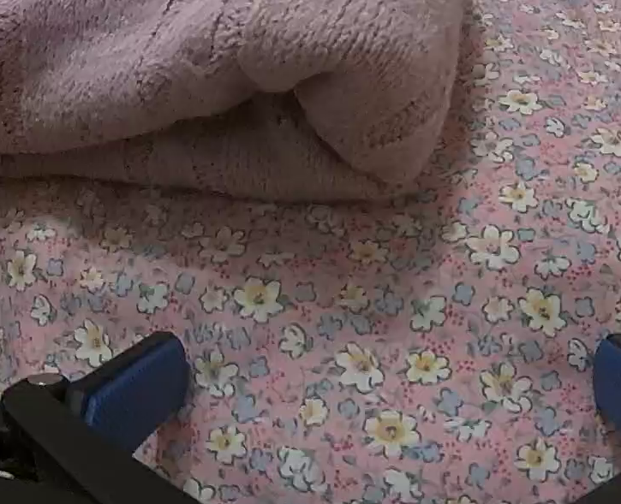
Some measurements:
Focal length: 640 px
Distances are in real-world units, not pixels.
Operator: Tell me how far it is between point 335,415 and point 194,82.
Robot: About 7.8cm.
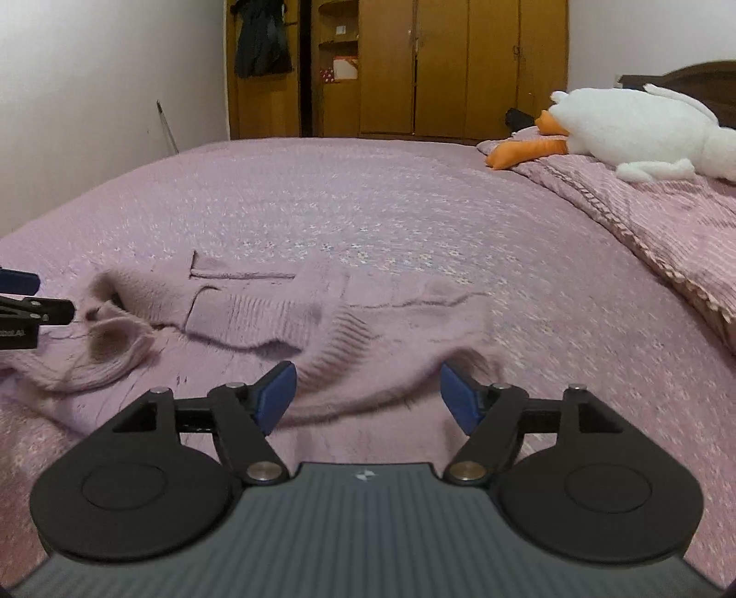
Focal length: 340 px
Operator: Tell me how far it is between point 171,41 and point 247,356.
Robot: About 316.7cm.
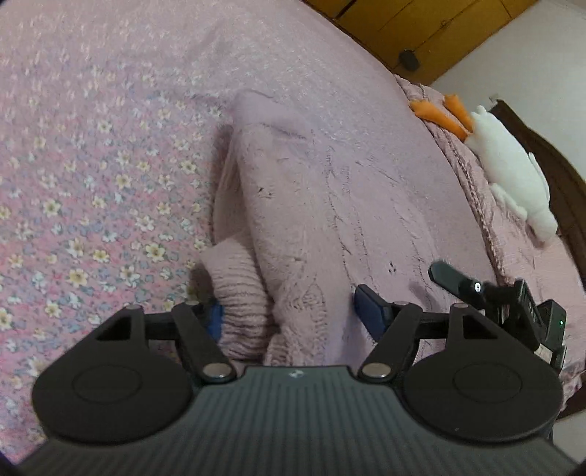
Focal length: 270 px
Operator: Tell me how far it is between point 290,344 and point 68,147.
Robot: About 15.5cm.
